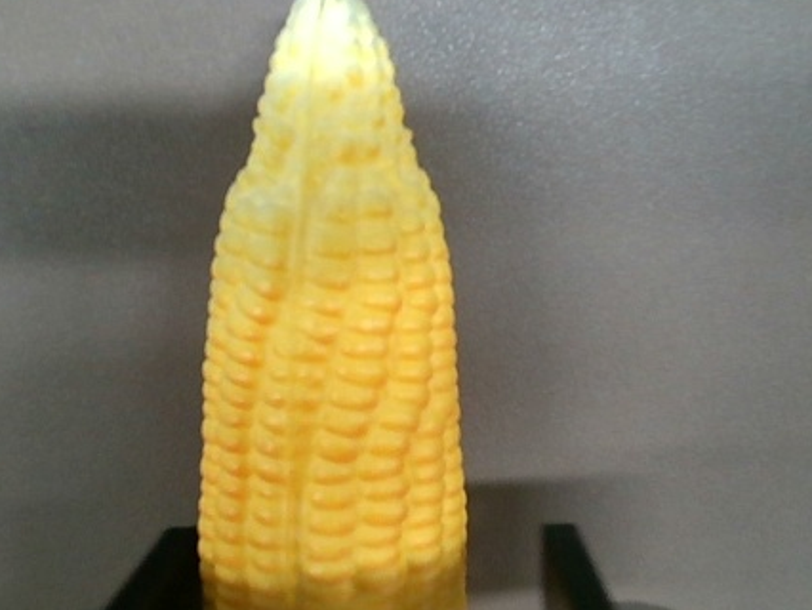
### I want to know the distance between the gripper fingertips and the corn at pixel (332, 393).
61 millimetres

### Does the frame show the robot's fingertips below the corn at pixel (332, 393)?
yes

